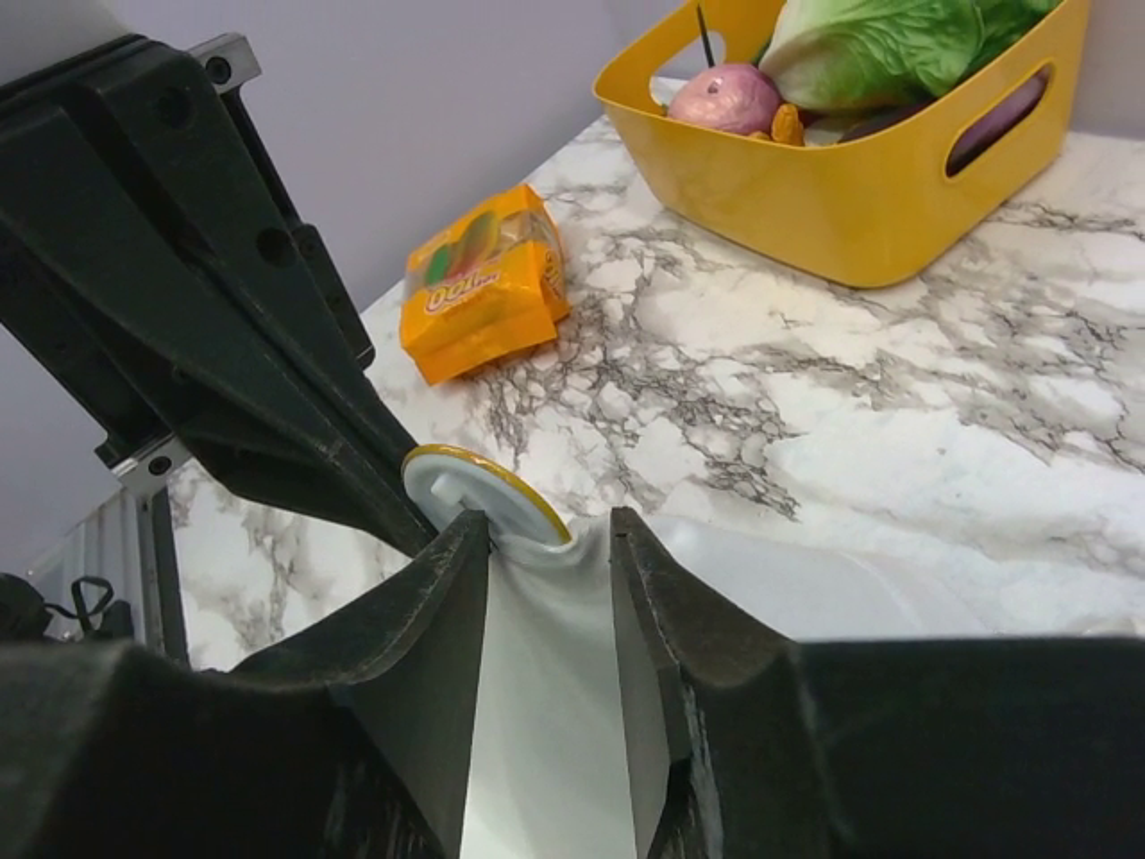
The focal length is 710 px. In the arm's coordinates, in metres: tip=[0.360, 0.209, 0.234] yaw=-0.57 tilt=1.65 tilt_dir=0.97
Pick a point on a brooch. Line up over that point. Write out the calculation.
Brooch: pixel (480, 489)
Where the gripper would land: (548, 526)
Error right in the picture ≈ -0.010 m
Error up in the picture ≈ 0.005 m
Picture right, in the arm's axes = (cos(yaw), sin(yaw)) = (cos(-0.57), sin(-0.57)) = (0.842, -0.540)
Picture up, in the arm's axes = (-sin(yaw), cos(yaw)) = (0.540, 0.842)
Move = error right × picture right + error up × picture up = -0.010 × (0.842, -0.540) + 0.005 × (0.540, 0.842) = (-0.006, 0.010) m
Goal = tip + move = (0.360, 0.209) + (-0.006, 0.010) = (0.354, 0.219) m
Distance to move = √((-0.006)² + 0.010²) = 0.012 m
Lined up before moving (within 0.02 m)? 0.012 < 0.02, so yes
